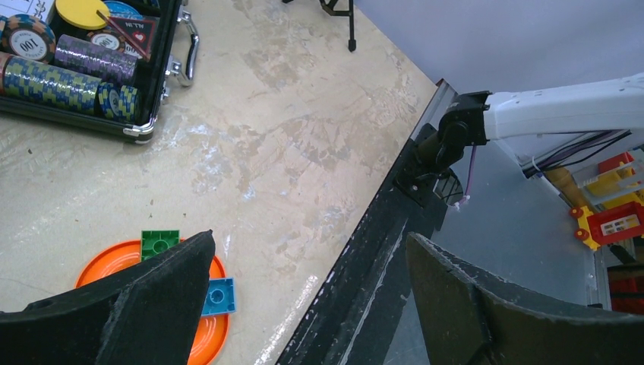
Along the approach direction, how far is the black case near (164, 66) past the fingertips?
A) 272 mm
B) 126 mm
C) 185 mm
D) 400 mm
A
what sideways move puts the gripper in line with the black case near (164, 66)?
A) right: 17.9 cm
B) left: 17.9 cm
B
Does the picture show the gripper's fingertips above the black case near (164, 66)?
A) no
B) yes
A
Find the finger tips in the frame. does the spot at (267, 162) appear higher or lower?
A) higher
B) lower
A
